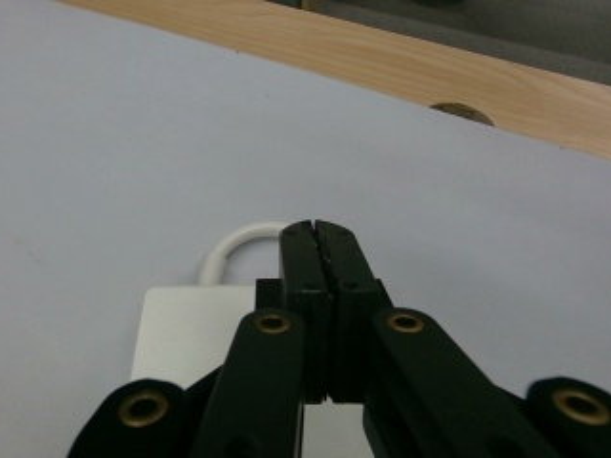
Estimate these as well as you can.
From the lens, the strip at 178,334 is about 0.145m away.
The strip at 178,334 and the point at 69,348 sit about 0.056m from each other.
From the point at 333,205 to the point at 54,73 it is 0.202m.
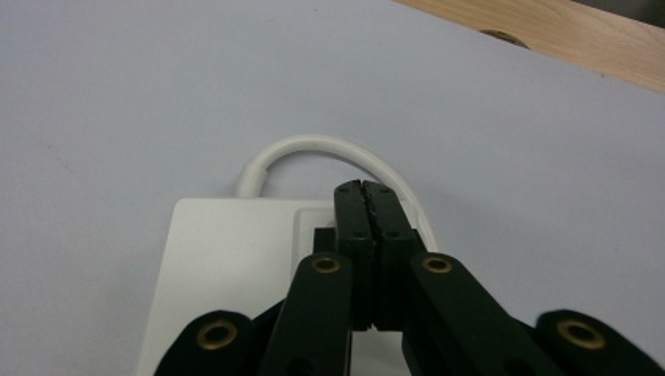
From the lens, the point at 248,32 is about 0.194m away.
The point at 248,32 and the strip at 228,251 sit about 0.139m from each other.
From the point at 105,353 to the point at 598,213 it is 0.205m.
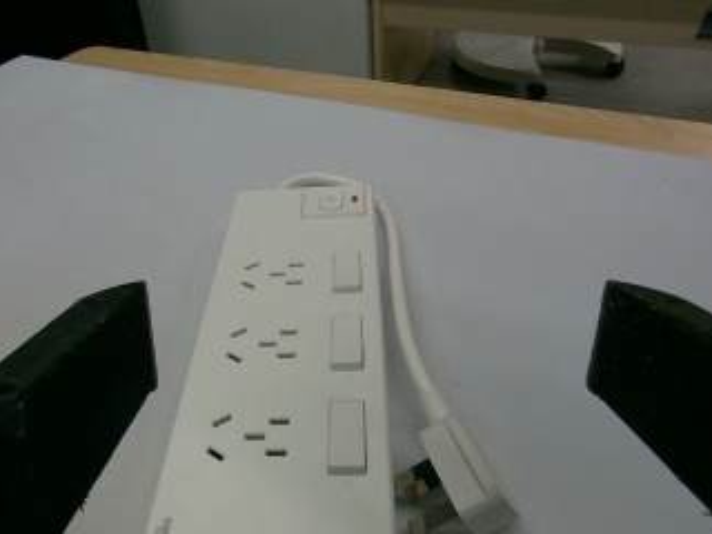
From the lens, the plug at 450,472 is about 0.164m away.
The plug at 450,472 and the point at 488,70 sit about 1.839m from each other.
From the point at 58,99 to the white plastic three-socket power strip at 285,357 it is 0.443m.
